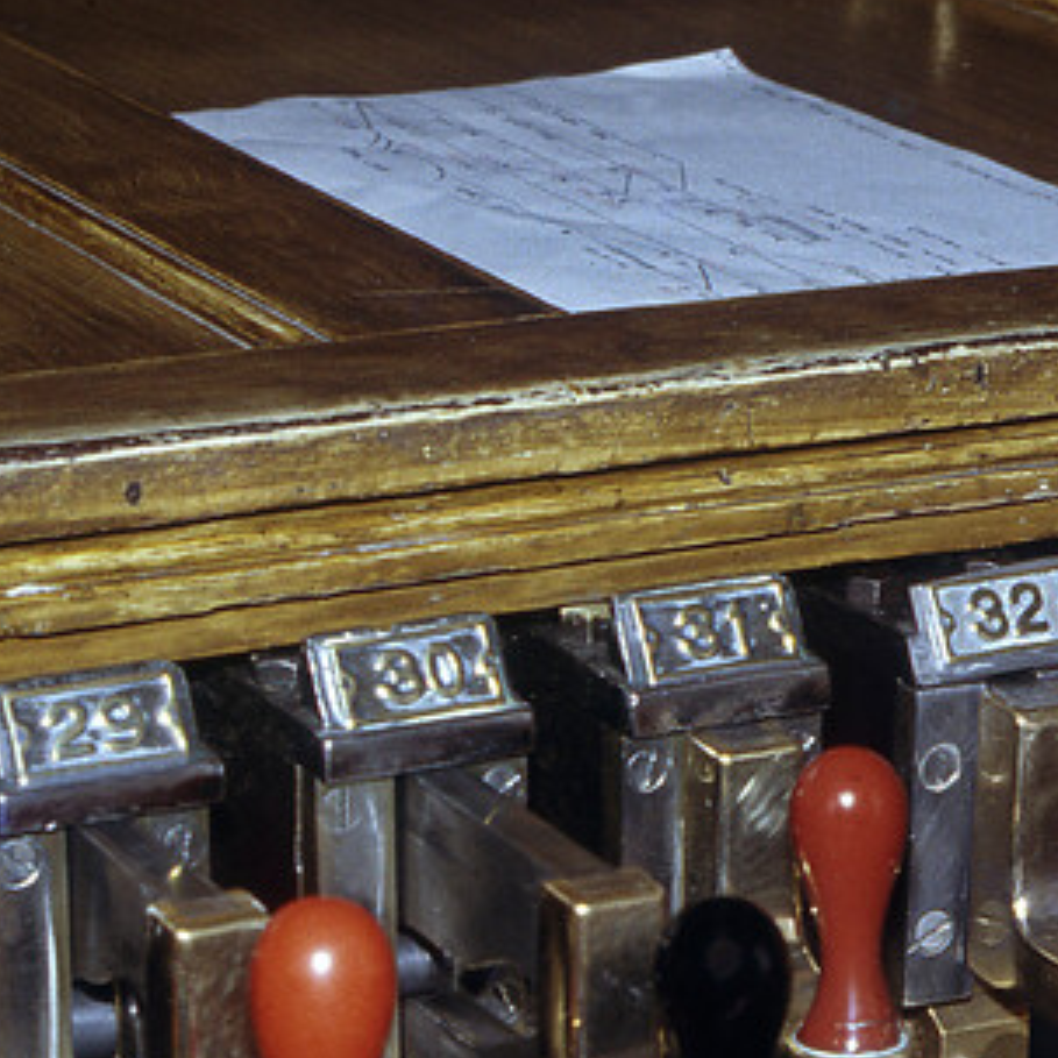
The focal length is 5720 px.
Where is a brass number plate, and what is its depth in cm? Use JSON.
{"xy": [406, 675], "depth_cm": 108.9}
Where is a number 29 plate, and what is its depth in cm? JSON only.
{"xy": [89, 728], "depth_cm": 106.0}
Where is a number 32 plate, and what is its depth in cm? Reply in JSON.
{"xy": [1003, 619], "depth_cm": 115.1}
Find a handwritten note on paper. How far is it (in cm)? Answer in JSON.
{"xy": [675, 186], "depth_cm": 127.2}
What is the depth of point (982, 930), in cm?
117.1
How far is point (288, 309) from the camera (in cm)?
114.3
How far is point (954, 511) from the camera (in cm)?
114.4
